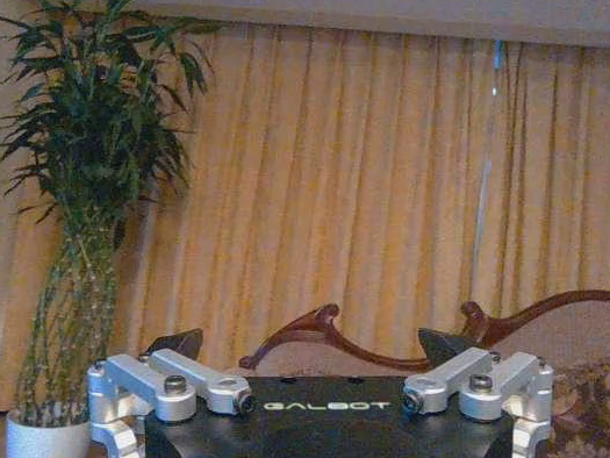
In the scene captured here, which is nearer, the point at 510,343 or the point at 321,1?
the point at 510,343

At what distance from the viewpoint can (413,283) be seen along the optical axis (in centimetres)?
237.1

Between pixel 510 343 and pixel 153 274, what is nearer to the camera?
pixel 510 343

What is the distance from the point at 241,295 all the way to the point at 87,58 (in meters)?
1.325

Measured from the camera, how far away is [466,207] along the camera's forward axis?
2375 mm

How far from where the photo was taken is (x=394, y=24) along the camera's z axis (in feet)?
7.715

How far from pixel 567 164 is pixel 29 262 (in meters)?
2.937

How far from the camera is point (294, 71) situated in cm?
250.8

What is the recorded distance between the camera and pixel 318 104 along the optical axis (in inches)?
97.64

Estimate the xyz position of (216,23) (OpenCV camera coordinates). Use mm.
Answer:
(-483, -1122, 2483)

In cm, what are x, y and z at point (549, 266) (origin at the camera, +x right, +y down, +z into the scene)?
(124.3, 19.3, 236.4)

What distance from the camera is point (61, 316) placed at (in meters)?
1.844

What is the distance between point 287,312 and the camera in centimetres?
238.8

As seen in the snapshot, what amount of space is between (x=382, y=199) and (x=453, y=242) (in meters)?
0.418

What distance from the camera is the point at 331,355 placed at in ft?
5.927

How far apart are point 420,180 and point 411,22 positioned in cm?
79.0

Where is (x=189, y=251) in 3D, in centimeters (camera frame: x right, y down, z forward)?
(-62.0, 12.3, 244.7)

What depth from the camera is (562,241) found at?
2366 mm

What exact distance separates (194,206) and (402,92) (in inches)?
50.05

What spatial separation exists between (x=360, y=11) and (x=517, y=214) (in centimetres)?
128.9

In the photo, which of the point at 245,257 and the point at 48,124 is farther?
the point at 245,257
